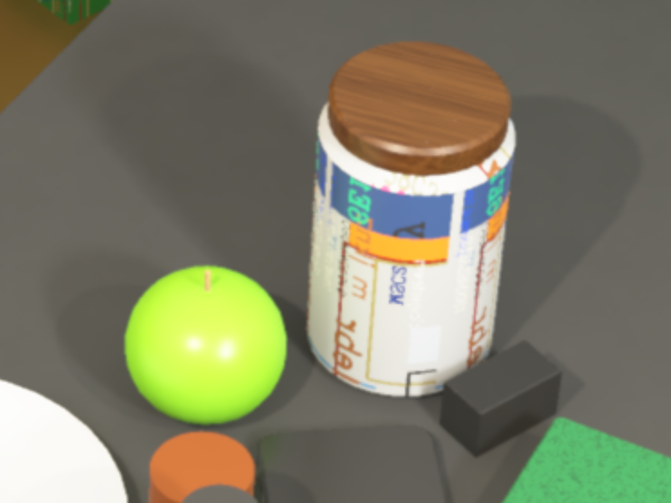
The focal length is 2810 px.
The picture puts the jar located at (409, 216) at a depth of 1.15 meters.
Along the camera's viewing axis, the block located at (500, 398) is 1.19 meters out.
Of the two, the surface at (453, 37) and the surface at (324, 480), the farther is the surface at (453, 37).
